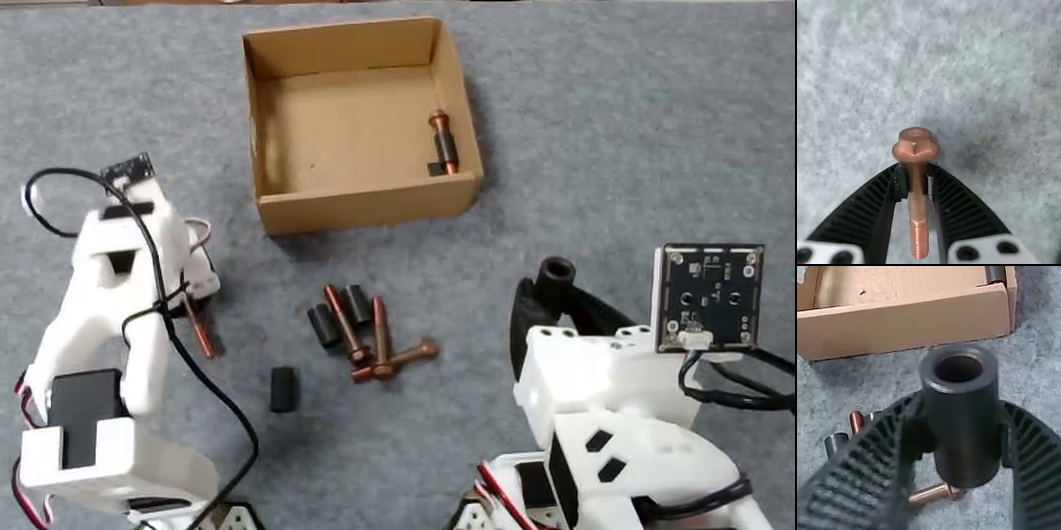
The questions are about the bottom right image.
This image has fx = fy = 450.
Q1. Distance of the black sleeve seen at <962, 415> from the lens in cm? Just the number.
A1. 11

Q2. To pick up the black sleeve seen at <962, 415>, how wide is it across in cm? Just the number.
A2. 2

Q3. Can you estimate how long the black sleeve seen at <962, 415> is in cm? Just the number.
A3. 4

